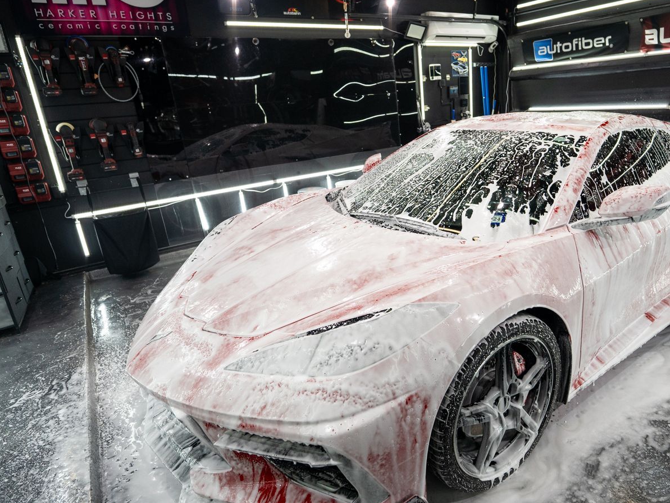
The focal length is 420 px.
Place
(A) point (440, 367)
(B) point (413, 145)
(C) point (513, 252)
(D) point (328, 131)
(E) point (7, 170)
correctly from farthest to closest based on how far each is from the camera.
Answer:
(D) point (328, 131) → (E) point (7, 170) → (B) point (413, 145) → (C) point (513, 252) → (A) point (440, 367)

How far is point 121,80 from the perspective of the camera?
4.56 metres

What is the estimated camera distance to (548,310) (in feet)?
4.63

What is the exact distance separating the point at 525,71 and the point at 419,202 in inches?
233

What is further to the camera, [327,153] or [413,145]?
[327,153]

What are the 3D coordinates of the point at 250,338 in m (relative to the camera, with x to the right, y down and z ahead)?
(-0.24, 0.26, 1.36)

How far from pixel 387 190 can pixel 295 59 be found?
385 centimetres

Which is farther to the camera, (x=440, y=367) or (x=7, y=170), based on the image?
(x=7, y=170)

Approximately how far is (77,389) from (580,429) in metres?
2.53

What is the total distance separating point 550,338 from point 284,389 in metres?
0.95

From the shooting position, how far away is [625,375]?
6.39 feet

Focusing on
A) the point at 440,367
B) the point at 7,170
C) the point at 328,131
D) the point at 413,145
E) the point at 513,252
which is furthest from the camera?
the point at 328,131

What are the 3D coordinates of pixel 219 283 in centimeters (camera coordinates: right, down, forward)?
(-43, 12, 176)

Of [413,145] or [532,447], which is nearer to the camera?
[532,447]

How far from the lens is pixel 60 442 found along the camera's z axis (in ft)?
7.03

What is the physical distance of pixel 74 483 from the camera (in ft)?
6.16

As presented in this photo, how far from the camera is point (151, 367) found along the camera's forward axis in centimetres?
148

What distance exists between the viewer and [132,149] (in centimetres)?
478

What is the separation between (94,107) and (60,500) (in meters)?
3.88

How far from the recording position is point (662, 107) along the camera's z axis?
448 cm

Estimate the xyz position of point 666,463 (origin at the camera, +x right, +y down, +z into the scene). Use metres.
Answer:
(1.28, 0.82, 1.46)

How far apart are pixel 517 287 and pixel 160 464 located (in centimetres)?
164

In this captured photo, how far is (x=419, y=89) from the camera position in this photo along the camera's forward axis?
6.51 m
